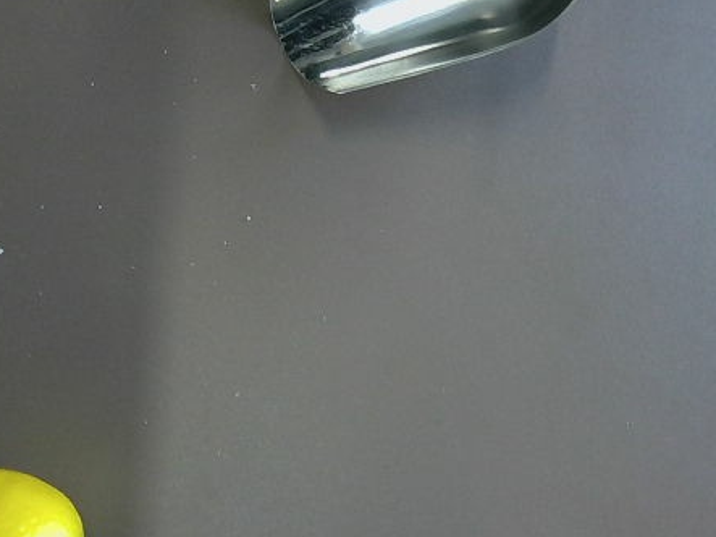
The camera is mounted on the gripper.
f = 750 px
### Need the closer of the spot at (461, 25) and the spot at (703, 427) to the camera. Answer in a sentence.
The spot at (461, 25) is nearer the lens.

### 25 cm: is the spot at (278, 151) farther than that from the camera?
Yes

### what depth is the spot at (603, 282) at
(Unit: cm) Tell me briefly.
38 cm.

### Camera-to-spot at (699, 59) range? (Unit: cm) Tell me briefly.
37 cm.

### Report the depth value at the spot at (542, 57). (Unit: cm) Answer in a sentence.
I'd estimate 36 cm.

